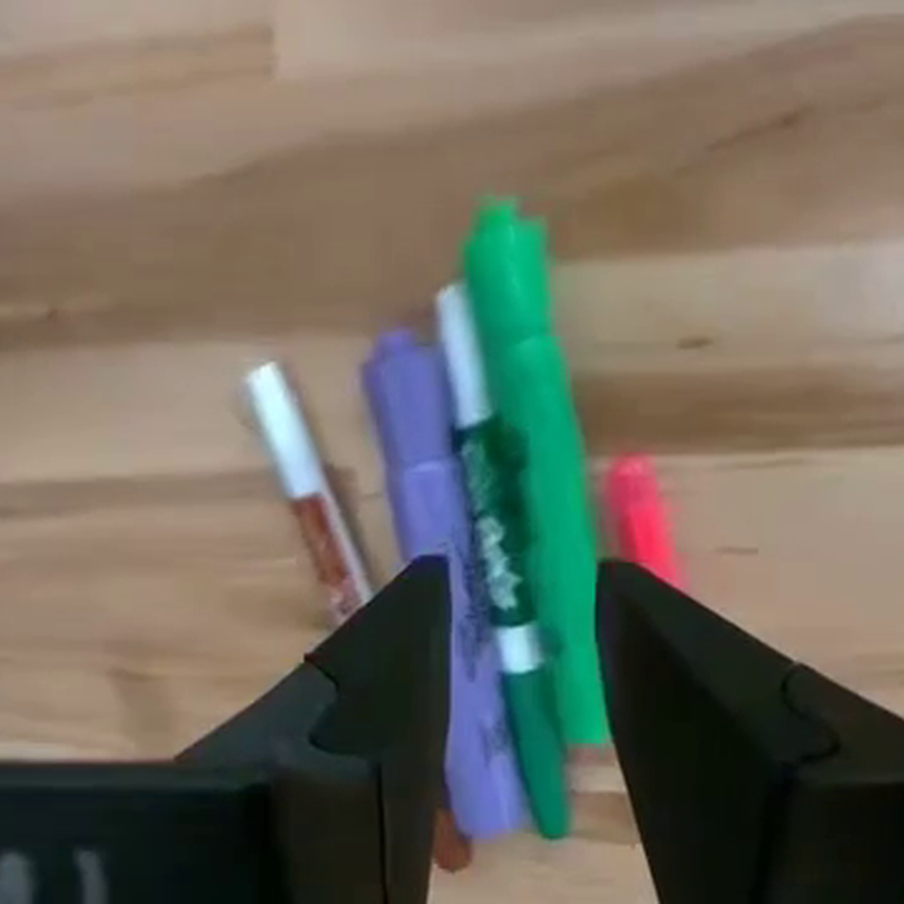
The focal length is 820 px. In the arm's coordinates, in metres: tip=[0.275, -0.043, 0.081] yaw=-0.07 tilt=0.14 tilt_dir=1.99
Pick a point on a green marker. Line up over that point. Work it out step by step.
Green marker: pixel (518, 428)
Where the gripper would land: (529, 475)
Error right in the image ≈ -0.003 m
Error up in the image ≈ 0.011 m
Image right, in the arm's axes = (cos(yaw), sin(yaw)) = (cos(-0.07), sin(-0.07)) = (0.998, -0.070)
Image up, in the arm's axes = (-sin(yaw), cos(yaw)) = (0.070, 0.998)
Move = error right · image right + error up · image up = -0.003 · (0.998, -0.070) + 0.011 · (0.070, 0.998) = (-0.002, 0.011) m
New position = tip + move = (0.275, -0.043) + (-0.002, 0.011) = (0.273, -0.032) m
Length of the move = √((-0.002)² + 0.011²) = 0.011 m
Lined up before the move (within 0.02 m)? 0.011 < 0.02, so yes
